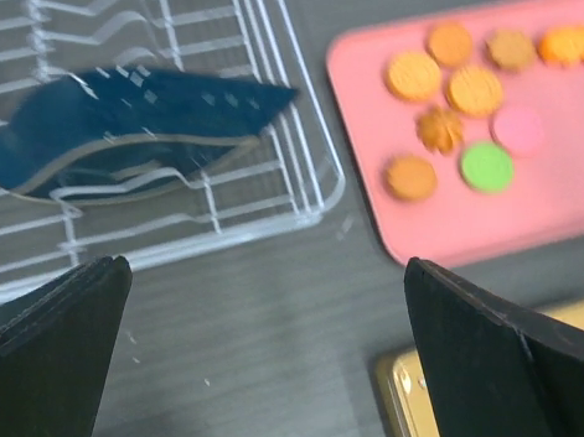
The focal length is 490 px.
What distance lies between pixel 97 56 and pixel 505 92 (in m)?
0.36

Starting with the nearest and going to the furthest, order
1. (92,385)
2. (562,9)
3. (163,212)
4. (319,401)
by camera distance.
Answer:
1. (92,385)
2. (319,401)
3. (163,212)
4. (562,9)

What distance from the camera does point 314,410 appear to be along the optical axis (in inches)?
14.06

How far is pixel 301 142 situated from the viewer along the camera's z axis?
16.12 inches

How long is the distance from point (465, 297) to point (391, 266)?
0.931ft

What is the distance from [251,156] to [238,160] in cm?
1.1

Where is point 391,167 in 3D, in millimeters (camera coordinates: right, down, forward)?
(79, -41, 394)

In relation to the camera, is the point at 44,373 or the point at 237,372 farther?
the point at 237,372

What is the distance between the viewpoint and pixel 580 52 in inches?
17.28

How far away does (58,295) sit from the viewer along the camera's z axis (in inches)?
4.22

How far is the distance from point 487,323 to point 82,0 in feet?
1.51

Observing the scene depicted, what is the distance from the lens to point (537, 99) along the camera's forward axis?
1.429ft

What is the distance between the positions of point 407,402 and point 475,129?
240mm

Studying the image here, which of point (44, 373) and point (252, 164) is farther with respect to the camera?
point (252, 164)

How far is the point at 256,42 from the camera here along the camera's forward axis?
43.7 cm

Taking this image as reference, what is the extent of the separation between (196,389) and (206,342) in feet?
0.11

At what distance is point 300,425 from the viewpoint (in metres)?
0.35

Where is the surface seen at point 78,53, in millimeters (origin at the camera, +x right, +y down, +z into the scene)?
(-188, -145, 417)

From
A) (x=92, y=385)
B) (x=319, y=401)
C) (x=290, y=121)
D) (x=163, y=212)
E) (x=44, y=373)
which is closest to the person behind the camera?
(x=44, y=373)

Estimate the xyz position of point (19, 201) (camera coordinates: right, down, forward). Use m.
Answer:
(-0.218, -0.014, 0.379)

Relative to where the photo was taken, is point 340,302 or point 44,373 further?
point 340,302

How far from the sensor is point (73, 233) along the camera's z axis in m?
0.38

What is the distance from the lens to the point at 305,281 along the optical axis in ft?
1.25
